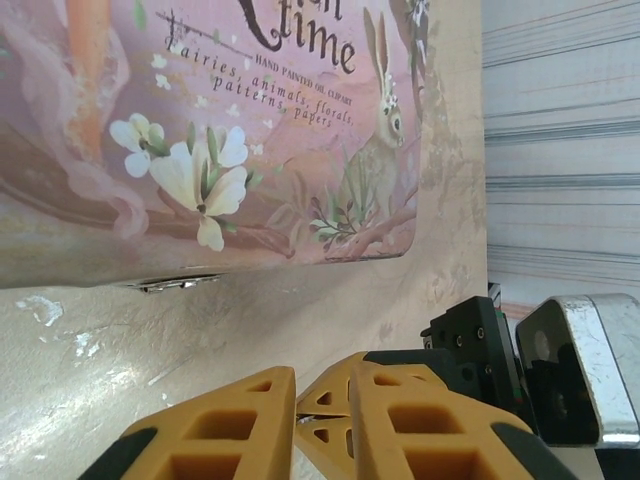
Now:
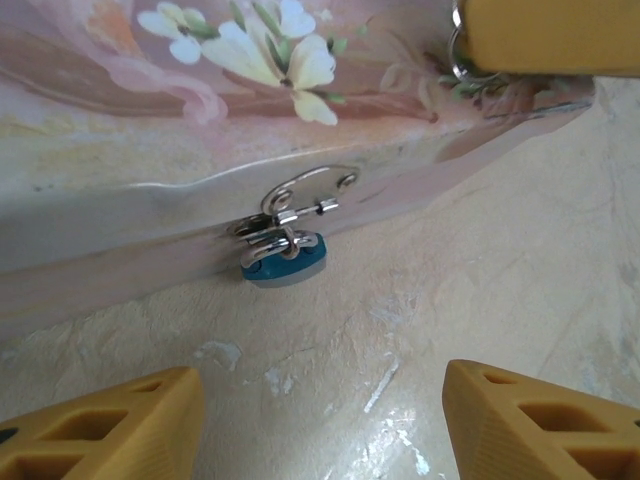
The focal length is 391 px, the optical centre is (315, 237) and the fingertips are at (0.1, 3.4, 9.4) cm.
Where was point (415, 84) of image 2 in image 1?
[292, 224]
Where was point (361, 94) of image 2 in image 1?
[250, 227]
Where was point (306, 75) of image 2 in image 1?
[219, 203]
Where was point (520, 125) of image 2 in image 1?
[349, 262]
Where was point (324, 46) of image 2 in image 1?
[244, 179]
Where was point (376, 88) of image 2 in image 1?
[263, 223]
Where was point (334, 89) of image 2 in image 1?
[233, 219]
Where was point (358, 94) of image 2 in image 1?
[248, 226]
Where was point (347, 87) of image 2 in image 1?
[243, 219]
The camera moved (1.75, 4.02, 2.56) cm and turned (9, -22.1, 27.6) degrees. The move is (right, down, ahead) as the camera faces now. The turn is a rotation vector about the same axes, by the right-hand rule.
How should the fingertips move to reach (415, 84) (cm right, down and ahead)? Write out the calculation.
In image 1: (292, 224)
Lens distortion: small
Without the rotation = (292, 224) rotated by (-9, 22.1, -27.6) degrees = (454, 260)
Shift in y = 260 - 84 = 176 px
Pixels from centre = 260 - 237 = 23 px
Depth = (focal length * move down - pixels from centre * move ahead) / shift = (391 * 4.02 - 23 * 2.56) / 176 = (1571.82 - 58.88) / 176 = 1512.94 / 176 = 8.6 cm
Right of the camera = (x - centre x) * depth / focal length = (415 - 315) * 8.6 / 391 = 2.2 cm
Down from the camera = (y - centre y) * depth / focal length = (84 - 237) * 8.6 / 391 = -3.4 cm
Offset = (right, down, depth) - fingertips = (2.2, -3.4, 8.6) - (0.1, 3.4, 9.4) = (2.1, -6.8, -0.8) cm
Between the fingers? no
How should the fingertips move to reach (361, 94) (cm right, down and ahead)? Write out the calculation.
In image 1: (250, 227)
Lens distortion: small
Without the rotation = (250, 227) rotated by (-9, 22.1, -27.6) degrees = (415, 283)
Shift in y = 283 - 94 = 189 px
Pixels from centre = 283 - 237 = 46 px
Depth = (focal length * move down - pixels from centre * move ahead) / shift = (391 * 4.02 - 46 * 2.56) / 189 = (1571.82 - 117.76) / 189 = 1454.06 / 189 = 7.7 cm
Right of the camera = (x - centre x) * depth / focal length = (361 - 315) * 7.7 / 391 = 0.9 cm
Down from the camera = (y - centre y) * depth / focal length = (94 - 237) * 7.7 / 391 = -2.8 cm
Offset = (right, down, depth) - fingertips = (0.9, -2.8, 7.7) - (0.1, 3.4, 9.4) = (0.8, -6.2, -1.7) cm
Between the fingers? no
